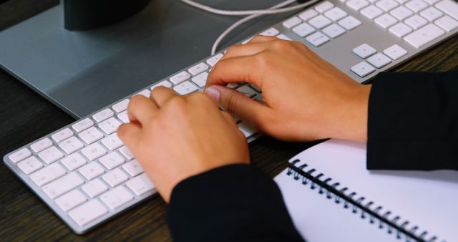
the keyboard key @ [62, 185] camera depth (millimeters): 712
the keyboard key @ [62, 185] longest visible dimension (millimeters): 28
